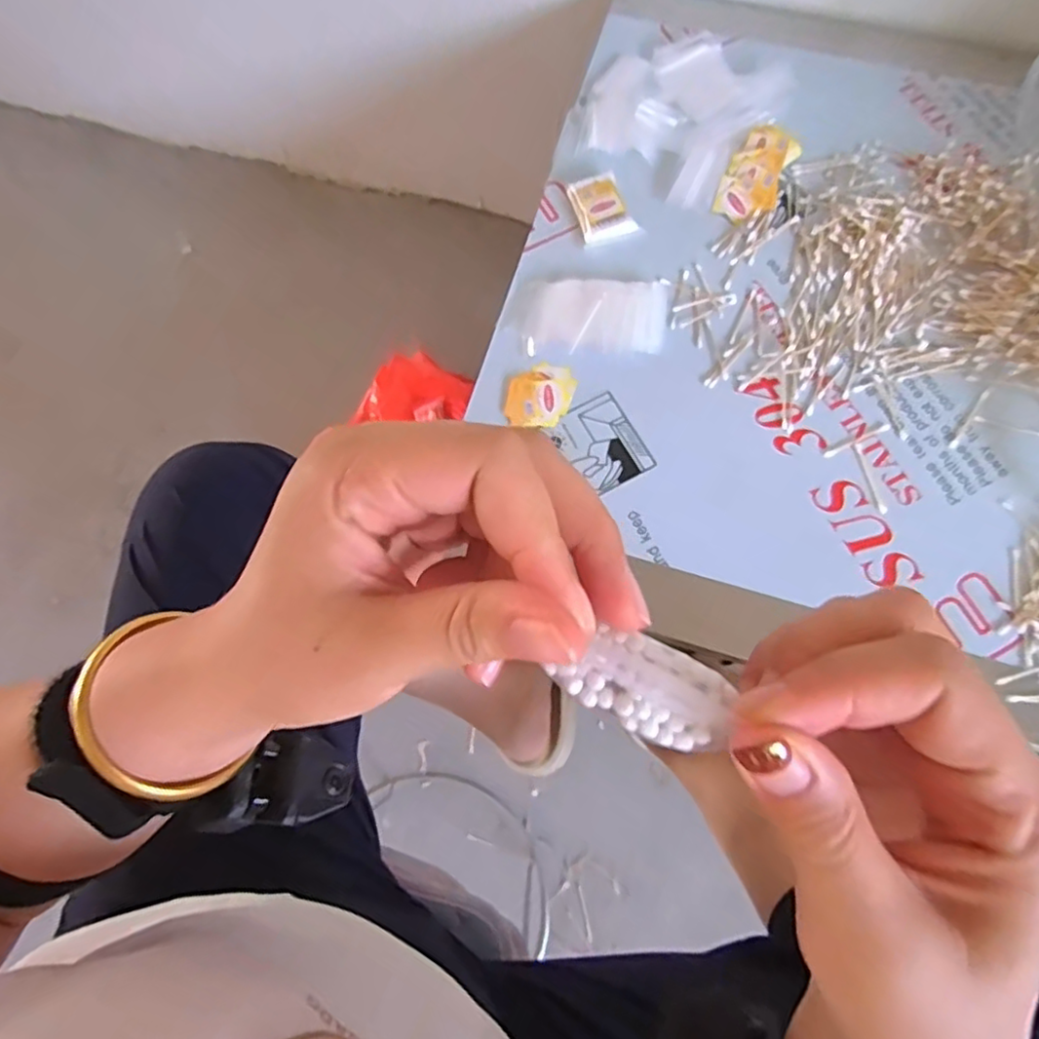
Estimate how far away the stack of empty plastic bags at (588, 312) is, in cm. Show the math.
Endpoints: (508, 317), (667, 315)
Actual span ≈ 16.4 cm
Span in pixels = √((667 - 508)² + (317 - 315)²) = 159 px
Focal length ≈ 640 px
Depth = focal length · actual span / span in pixels = 640 · 16.4 / 159 = 66.0 cm
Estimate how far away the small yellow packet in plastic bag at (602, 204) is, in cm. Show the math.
Endpoints: (589, 177), (613, 239)
Actual span ≈ 7.3 cm
Span in pixels = √((613 - 589)² + (239 - 177)²) = 66 px
Depth = focal length · actual span / span in pixels = 640 · 7.3 / 66 = 70.8 cm
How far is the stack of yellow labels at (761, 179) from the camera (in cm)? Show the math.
Endpoints: (778, 126), (732, 223)
Actual span ≈ 11.8 cm
Span in pixels = √((778 - 732)² + (223 - 126)²) = 107 px
Depth = focal length · actual span / span in pixels = 640 · 11.8 / 107 = 70.6 cm
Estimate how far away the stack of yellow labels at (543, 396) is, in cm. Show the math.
Endpoints: (504, 393), (575, 393)
Actual span ≈ 7.1 cm
Span in pixels = 575 - 504 = 71 px
Depth = focal length · actual span / span in pixels = 640 · 7.1 / 71 = 64.0 cm
